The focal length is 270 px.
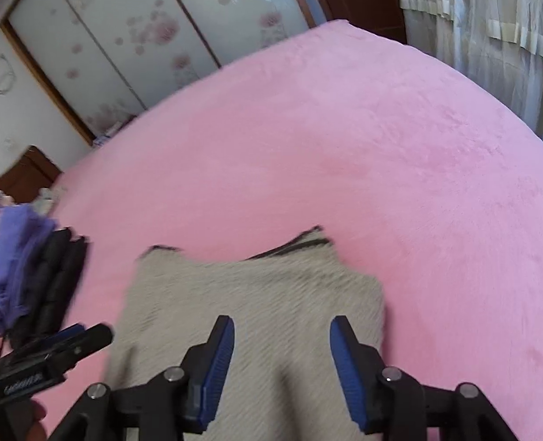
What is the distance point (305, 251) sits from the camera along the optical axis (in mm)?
230

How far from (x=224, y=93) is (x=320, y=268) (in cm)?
78.3

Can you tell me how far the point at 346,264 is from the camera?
0.234 metres

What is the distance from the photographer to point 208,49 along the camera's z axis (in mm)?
1653

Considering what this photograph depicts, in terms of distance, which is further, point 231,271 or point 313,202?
point 313,202

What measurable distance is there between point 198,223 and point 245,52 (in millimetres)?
1798

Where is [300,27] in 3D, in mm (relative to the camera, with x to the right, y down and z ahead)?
(184, -1376, 1548)

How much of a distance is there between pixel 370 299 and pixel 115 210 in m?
0.628

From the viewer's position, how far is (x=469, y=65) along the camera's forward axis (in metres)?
0.748

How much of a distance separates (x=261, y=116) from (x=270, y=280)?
409mm

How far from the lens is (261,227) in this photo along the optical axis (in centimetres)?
31.6

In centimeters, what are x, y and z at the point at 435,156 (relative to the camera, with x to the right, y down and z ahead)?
(18.5, -7.9, 26.4)

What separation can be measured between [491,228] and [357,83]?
0.379 meters

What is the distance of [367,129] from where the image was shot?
347mm

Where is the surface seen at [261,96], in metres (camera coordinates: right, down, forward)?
(-0.026, -0.309, 0.621)

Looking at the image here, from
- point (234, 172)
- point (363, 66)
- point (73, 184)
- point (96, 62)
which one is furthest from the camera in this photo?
point (96, 62)

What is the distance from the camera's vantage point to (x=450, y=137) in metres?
0.270

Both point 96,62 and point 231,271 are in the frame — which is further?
point 96,62

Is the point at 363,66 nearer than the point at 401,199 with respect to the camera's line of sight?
No

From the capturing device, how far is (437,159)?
26.0 centimetres

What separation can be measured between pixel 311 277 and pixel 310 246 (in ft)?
0.145

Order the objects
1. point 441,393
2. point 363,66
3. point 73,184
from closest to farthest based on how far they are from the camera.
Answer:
1. point 441,393
2. point 363,66
3. point 73,184

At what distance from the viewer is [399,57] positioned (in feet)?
1.540
